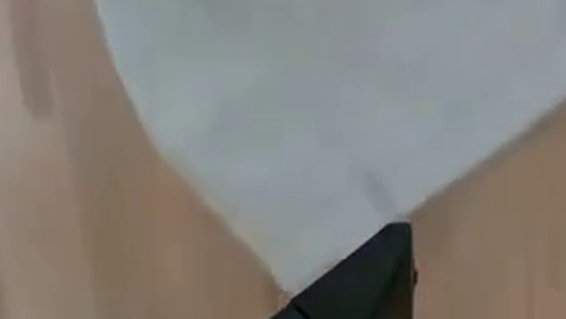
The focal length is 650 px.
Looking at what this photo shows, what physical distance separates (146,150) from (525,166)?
0.13 metres

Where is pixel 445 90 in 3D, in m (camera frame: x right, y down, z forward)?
(0.046, -0.019, 0.178)

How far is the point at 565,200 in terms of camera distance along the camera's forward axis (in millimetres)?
168

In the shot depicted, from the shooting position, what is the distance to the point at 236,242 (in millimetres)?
231

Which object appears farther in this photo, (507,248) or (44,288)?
(44,288)

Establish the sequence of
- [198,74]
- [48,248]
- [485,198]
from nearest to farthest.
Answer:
[485,198] < [198,74] < [48,248]

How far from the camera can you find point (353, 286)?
0.08 m

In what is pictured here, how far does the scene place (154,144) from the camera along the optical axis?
0.782 ft

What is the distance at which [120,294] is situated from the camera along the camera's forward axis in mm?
267

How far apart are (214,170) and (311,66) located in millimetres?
54

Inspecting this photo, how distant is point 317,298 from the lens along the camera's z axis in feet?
0.26

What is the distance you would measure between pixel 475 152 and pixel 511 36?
0.113 feet

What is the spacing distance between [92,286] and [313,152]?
0.12 m

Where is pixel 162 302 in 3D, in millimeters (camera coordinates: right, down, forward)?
(-43, 53, 257)

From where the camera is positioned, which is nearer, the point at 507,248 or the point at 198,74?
the point at 507,248

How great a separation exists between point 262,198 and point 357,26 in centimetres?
6.7

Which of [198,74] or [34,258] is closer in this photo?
[198,74]

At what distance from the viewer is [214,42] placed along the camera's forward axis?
0.703ft

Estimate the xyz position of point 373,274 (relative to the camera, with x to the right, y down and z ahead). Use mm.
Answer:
(12, 15, 83)

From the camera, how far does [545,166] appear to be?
6.62 inches

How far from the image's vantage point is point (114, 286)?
0.27 metres

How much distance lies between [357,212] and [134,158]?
8.7 centimetres

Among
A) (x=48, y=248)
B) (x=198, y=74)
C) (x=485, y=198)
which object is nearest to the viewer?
(x=485, y=198)
